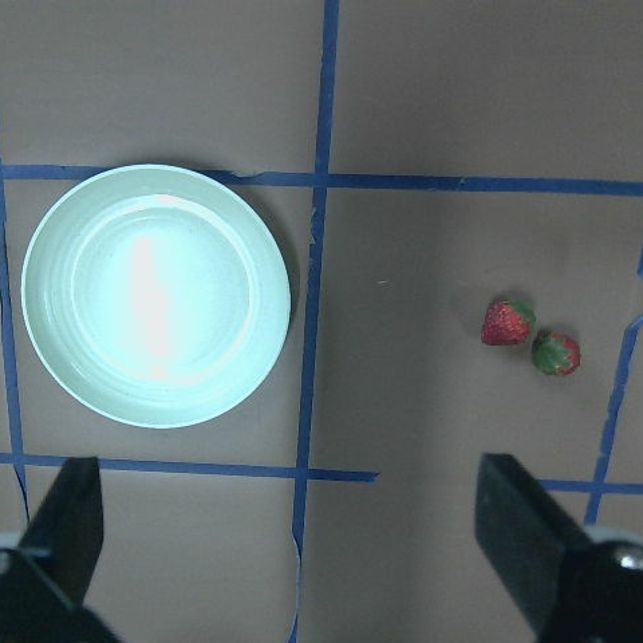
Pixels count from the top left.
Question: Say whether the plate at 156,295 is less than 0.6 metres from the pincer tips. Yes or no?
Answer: yes

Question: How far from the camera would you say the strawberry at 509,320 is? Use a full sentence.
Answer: In camera coordinates, the strawberry at 509,320 has a depth of 0.442 metres.

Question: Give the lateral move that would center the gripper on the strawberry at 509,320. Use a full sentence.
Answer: The left/right displacement of the strawberry at 509,320 relative to the tool tip is 0.171 metres right.

